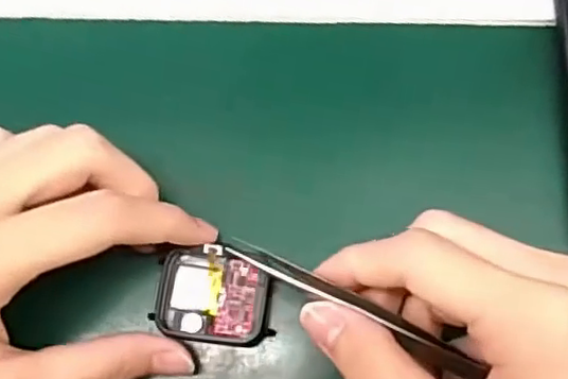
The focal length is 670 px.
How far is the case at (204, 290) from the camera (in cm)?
26.7
